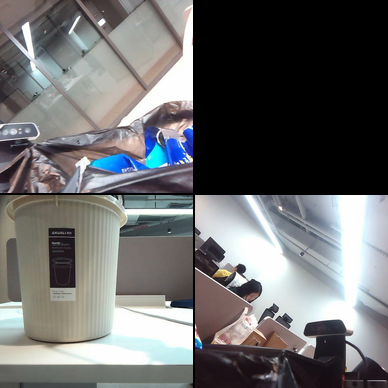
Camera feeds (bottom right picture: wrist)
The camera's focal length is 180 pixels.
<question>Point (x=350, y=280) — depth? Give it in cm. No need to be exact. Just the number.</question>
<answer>414</answer>
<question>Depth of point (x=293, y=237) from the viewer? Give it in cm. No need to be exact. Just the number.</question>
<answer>550</answer>
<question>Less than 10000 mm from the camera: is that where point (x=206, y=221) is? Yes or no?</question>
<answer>Yes</answer>
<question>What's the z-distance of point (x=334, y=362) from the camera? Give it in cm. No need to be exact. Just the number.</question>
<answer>23</answer>
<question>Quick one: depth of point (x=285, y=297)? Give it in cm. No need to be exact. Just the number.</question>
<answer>544</answer>
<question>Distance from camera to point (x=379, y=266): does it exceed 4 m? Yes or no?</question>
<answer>No</answer>
